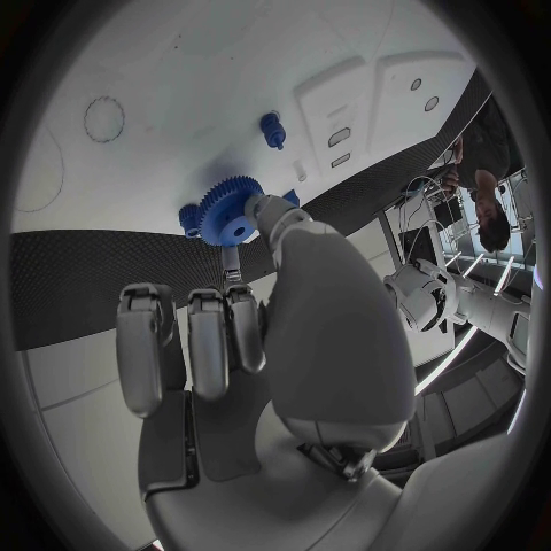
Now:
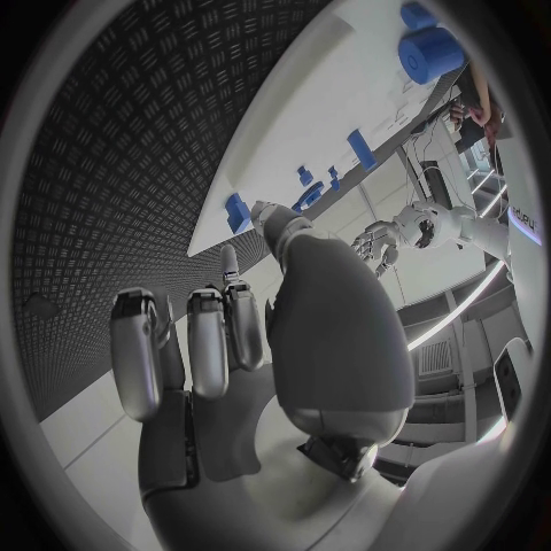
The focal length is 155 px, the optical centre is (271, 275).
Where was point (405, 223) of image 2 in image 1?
[409, 291]
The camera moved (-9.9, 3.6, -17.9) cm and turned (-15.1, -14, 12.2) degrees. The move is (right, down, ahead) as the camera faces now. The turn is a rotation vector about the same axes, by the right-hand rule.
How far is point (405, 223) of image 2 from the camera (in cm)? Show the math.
Match in image 1: (409, 291)
Lens distortion: too large to triangulate
Depth by eye ≈ 29.5 cm
